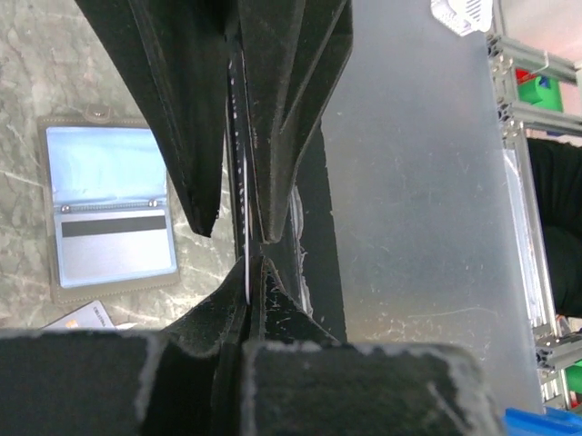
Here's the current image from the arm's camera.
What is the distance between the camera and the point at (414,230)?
Looks like 53.9 centimetres.

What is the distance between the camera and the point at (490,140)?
Looks like 67.0 centimetres.

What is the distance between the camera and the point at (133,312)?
Looks like 34.4 centimetres.

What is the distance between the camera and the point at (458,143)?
Looks like 62.2 centimetres.

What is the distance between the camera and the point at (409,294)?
Looks like 51.8 centimetres.

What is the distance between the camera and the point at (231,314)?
Looks like 8.9 centimetres.

